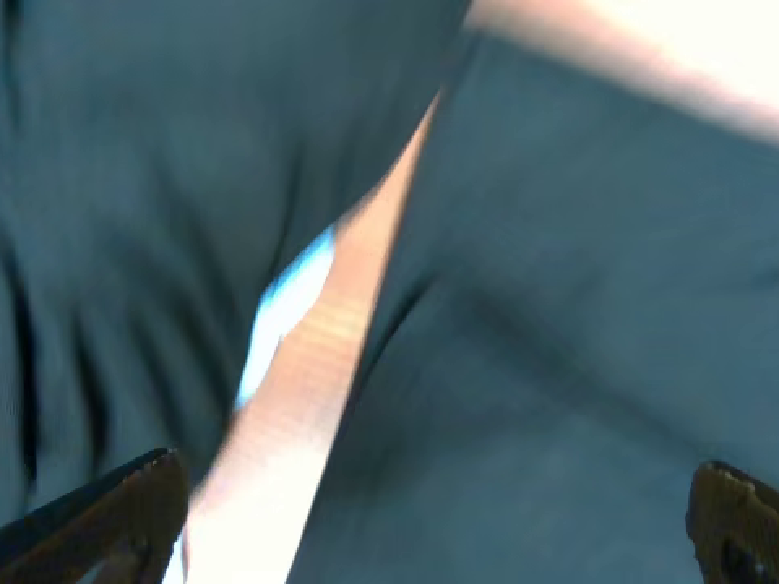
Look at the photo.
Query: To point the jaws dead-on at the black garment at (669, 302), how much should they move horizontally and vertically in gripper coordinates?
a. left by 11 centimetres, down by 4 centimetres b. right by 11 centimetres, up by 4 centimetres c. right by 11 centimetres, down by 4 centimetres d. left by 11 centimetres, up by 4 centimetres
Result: c
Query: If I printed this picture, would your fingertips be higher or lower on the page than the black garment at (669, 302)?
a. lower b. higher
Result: a
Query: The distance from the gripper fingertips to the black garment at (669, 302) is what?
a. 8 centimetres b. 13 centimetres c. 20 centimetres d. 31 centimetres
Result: c
